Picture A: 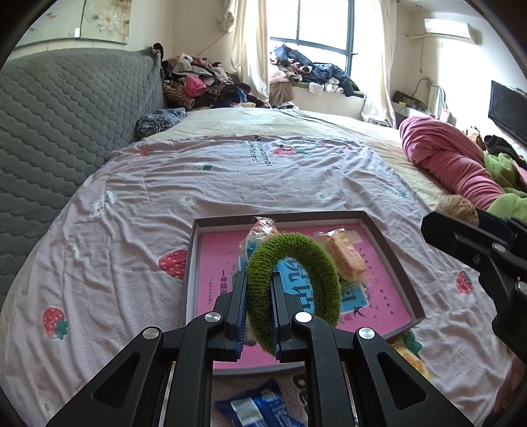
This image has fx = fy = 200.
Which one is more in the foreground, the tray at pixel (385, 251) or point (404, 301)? point (404, 301)
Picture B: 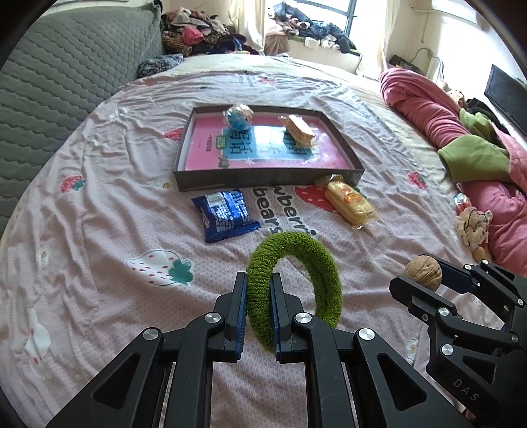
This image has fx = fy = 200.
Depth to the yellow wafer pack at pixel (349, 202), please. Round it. approximately 0.26 metres
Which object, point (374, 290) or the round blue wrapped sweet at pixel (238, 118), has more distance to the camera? the round blue wrapped sweet at pixel (238, 118)
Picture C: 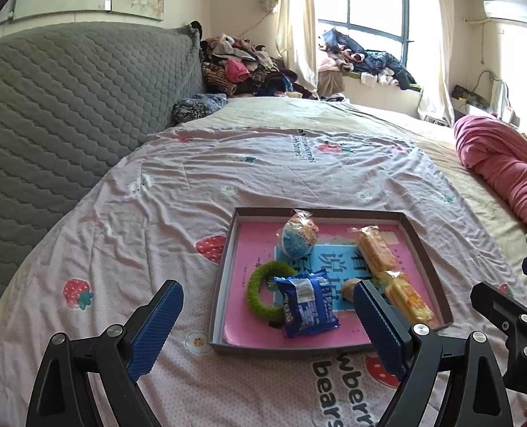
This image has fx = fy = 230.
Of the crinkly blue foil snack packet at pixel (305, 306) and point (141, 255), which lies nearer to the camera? the crinkly blue foil snack packet at pixel (305, 306)
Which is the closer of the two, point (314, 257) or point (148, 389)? point (148, 389)
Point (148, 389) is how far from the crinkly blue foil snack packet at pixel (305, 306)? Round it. approximately 0.20 metres
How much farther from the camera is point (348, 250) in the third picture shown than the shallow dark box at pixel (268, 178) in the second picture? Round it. 0.05 metres
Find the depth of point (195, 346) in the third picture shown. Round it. approximately 0.22 metres
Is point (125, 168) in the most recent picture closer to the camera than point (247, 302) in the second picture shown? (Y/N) N
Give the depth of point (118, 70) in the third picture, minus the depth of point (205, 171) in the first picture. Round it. 0.13 metres
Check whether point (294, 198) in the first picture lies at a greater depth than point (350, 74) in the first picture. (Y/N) N
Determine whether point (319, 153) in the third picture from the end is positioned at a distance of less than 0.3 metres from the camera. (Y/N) N
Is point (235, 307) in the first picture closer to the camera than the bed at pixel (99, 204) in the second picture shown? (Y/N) Y
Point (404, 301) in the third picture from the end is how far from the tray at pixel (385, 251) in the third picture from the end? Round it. approximately 0.09 metres
